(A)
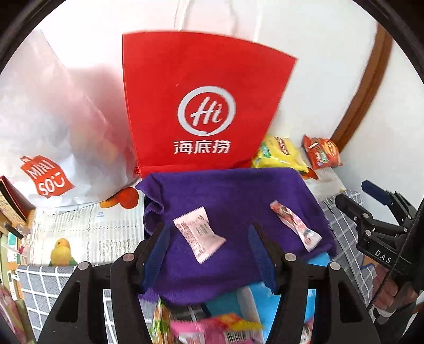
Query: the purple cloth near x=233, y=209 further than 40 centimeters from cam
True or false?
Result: False.
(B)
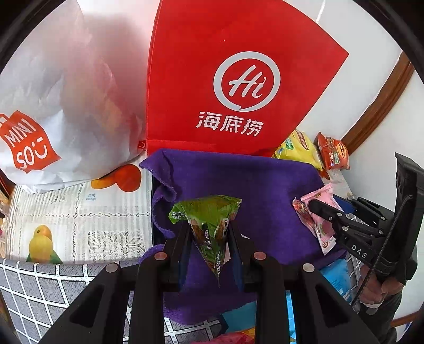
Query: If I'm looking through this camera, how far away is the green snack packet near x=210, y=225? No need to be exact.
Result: 10 centimeters.
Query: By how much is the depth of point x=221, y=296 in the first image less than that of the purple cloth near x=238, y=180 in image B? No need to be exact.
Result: 7 centimeters.
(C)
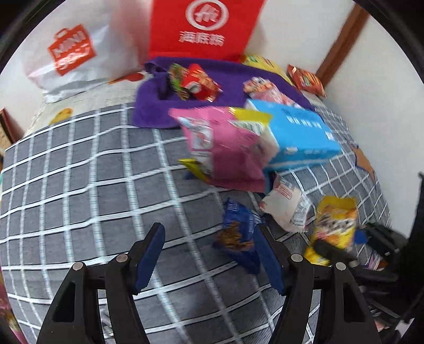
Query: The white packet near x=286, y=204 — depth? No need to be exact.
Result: 17 centimeters.
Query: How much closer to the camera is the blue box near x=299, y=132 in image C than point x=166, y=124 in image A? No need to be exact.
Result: 5 centimeters.
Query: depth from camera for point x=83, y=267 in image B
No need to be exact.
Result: 13 centimeters.
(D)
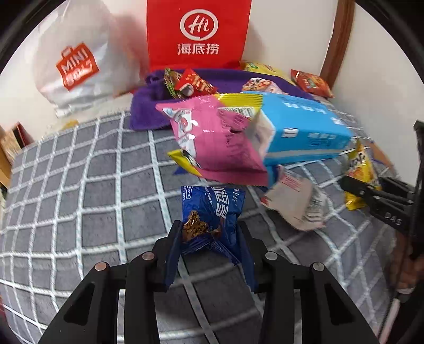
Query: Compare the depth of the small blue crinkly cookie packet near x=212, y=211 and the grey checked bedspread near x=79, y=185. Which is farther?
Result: The grey checked bedspread.
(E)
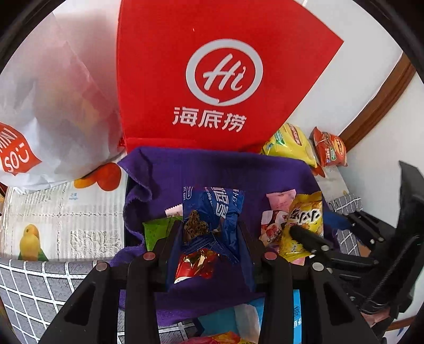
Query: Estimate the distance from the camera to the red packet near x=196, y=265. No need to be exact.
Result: 14 centimeters.
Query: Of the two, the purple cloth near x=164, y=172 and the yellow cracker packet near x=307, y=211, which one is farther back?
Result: The purple cloth.
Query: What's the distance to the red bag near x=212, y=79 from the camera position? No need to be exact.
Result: 15 centimeters.
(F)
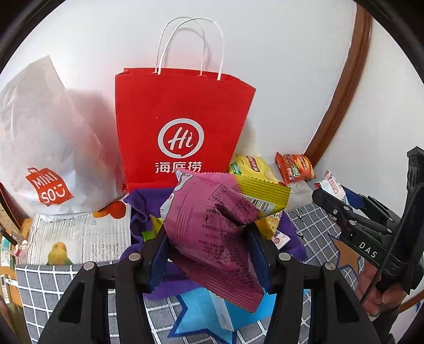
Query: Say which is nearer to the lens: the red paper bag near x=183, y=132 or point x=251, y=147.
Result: The red paper bag near x=183, y=132.
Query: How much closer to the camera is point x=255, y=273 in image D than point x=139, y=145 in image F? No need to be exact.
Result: 20 centimeters.
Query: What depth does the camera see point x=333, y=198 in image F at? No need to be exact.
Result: 14 centimeters.
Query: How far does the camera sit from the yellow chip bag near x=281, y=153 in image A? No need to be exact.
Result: 37 centimeters.
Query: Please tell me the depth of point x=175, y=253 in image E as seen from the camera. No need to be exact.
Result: 9 centimeters.
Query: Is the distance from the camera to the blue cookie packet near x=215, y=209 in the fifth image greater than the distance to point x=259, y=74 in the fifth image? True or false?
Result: False.
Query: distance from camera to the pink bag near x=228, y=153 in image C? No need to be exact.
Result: 14 centimeters.
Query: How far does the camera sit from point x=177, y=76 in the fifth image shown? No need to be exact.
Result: 14 centimeters.
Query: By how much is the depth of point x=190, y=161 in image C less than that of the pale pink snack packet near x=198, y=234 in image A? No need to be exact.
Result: 7 centimeters.
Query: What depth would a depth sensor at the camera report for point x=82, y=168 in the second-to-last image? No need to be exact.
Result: 18 centimeters.
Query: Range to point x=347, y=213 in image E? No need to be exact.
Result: 32 centimeters.
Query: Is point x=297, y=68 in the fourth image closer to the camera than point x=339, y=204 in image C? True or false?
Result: False.
